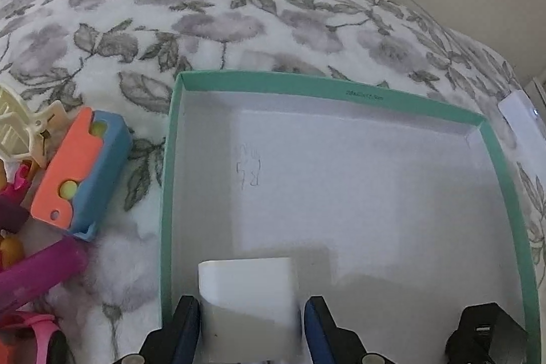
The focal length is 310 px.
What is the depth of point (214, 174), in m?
0.17
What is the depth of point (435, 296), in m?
0.16
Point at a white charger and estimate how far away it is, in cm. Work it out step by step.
Position in the image: (246, 298)
Endpoints: (248, 258), (252, 363)
Apparent size = √((252 − 248)² + (363 − 258)²) = 105 px
True size ≈ 4.3 cm
Distance = focal length × true size / apparent size = 310 × 4.3 / 105 = 12.7 cm
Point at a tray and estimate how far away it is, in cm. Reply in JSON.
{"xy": [351, 93], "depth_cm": 17.1}
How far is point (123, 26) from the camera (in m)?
0.20
